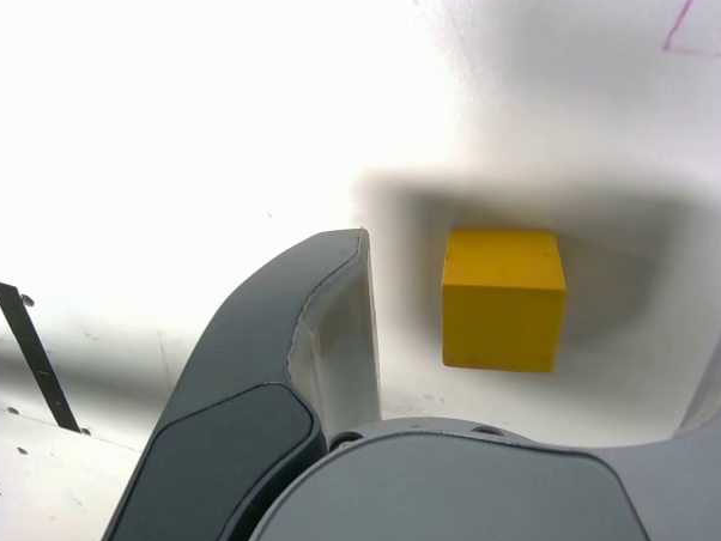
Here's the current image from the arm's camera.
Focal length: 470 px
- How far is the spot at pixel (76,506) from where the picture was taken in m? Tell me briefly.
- Roughly 0.461 metres from the viewpoint.
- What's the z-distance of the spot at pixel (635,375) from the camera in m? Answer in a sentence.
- I'd say 0.212 metres.
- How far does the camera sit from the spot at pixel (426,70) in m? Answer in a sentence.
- It's about 0.159 metres away.
